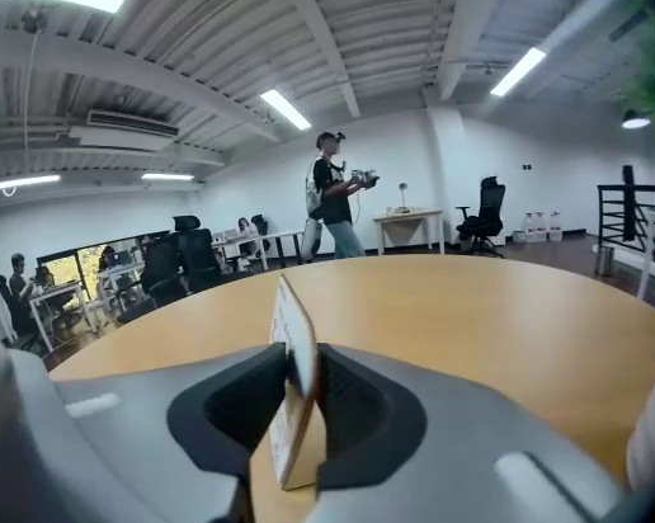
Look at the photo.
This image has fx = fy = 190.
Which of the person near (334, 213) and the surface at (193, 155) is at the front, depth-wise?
The person near (334, 213).
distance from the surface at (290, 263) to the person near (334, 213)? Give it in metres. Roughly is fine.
Approximately 2.41 metres.
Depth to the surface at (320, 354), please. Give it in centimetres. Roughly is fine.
Approximately 8 centimetres.
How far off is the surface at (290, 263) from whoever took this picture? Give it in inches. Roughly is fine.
Approximately 155 inches.
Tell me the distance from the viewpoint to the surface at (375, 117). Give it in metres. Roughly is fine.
Approximately 3.11 metres.
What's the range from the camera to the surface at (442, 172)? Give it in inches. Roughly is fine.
Approximately 120 inches.
